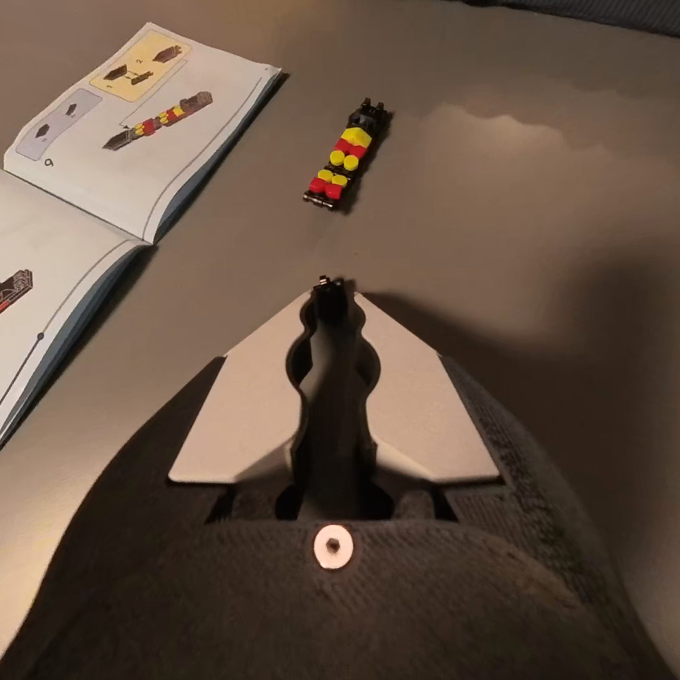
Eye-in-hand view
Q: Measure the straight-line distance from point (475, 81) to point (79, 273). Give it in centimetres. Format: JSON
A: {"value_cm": 24.7}
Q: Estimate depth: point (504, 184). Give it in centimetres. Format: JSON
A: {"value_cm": 17.5}
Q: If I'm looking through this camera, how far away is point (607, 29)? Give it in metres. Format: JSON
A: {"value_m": 0.205}
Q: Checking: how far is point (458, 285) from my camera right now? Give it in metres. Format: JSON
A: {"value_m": 0.160}
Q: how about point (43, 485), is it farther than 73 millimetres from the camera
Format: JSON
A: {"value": true}
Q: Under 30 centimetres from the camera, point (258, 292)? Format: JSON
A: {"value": true}
